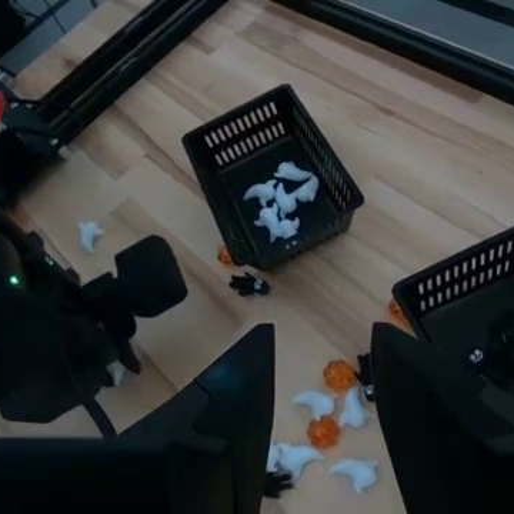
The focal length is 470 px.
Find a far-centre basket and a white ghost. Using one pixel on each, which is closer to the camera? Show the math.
Far-centre basket: at (266, 134), depth ≈ 46.5 cm
White ghost: at (357, 469), depth ≈ 32.1 cm
Comparison: 32.1 < 46.5
Answer: white ghost
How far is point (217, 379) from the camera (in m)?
0.08
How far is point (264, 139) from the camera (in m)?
0.47
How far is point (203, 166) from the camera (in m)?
0.44
